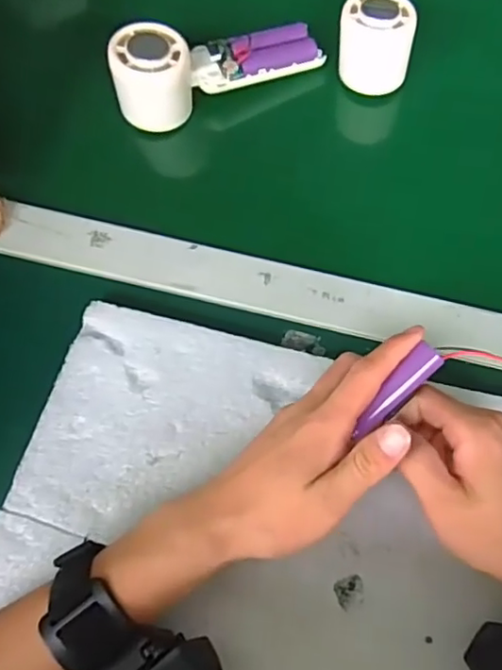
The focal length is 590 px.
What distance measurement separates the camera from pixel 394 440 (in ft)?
0.898

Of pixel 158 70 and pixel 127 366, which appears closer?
pixel 127 366

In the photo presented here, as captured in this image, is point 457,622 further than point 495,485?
Yes

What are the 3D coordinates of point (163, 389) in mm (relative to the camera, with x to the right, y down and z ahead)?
(-53, 35, 386)

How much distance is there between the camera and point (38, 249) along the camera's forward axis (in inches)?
17.52

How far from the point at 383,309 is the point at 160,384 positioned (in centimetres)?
15.9

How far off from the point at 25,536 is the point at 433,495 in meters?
0.236

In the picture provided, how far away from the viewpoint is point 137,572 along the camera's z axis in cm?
29.3

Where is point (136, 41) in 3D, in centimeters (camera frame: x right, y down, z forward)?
(-7.9, -21.1, 44.3)

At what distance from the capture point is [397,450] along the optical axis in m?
0.274

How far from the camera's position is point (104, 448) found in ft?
1.234

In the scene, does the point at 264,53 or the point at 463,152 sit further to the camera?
the point at 463,152

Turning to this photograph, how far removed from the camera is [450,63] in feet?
1.974

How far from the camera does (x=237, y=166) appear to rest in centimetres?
52.4

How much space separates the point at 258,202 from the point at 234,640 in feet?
1.195

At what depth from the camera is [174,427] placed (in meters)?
0.377

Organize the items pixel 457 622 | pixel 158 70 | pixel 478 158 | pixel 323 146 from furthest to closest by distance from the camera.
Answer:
pixel 478 158, pixel 323 146, pixel 158 70, pixel 457 622

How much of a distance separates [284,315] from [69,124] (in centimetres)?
24.3

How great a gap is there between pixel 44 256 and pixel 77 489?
0.560 ft

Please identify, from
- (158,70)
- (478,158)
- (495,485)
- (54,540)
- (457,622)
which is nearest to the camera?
(495,485)

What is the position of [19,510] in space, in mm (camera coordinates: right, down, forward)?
(-134, 104, 368)

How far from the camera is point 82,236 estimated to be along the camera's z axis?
1.462 ft

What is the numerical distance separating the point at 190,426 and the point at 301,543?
121 mm
